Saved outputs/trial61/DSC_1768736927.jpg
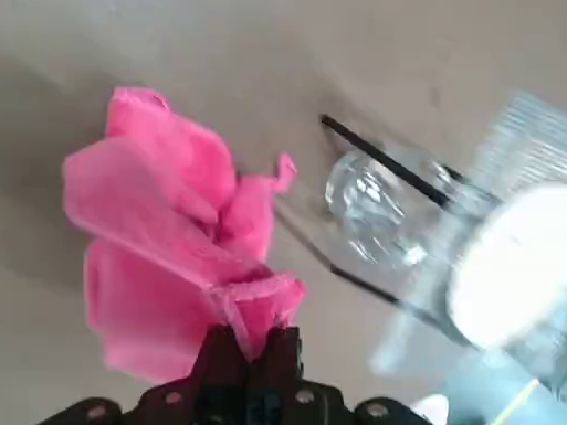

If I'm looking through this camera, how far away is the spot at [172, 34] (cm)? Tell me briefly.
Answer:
Close to 22.0 cm.
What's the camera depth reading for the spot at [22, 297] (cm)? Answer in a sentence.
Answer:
The spot at [22, 297] sits about 24.1 cm away.
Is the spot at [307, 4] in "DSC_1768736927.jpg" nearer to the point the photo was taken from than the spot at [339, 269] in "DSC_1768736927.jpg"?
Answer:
yes
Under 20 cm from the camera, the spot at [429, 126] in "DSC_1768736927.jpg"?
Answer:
no
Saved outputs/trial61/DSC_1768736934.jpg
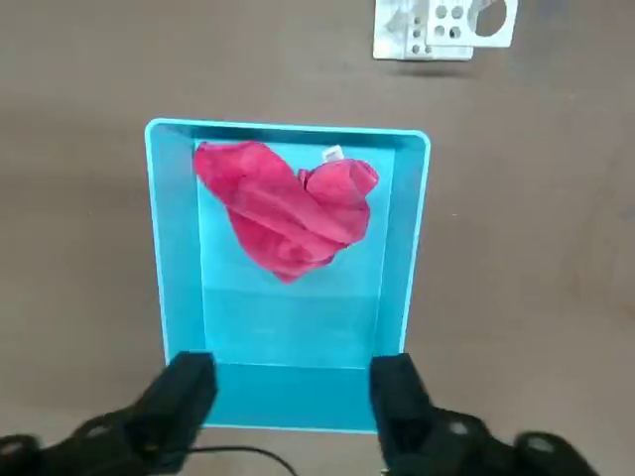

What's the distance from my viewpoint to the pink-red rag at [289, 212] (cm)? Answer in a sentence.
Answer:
It's 39.7 cm away.
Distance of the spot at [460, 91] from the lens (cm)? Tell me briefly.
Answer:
Roughly 40.3 cm.
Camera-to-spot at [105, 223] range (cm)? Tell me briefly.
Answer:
Around 44.9 cm.
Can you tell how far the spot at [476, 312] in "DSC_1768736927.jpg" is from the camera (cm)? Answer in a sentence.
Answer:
The camera is 19.2 cm from the spot at [476, 312] in "DSC_1768736927.jpg".
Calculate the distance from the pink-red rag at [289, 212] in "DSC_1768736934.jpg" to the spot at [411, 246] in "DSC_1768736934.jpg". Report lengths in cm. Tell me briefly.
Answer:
approx 12.8 cm
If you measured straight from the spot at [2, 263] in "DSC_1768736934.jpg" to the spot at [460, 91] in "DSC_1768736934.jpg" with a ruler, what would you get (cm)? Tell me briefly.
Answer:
Roughly 57.1 cm in a straight line.
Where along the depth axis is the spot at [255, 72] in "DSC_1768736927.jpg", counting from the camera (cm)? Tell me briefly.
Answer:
Around 24.3 cm.
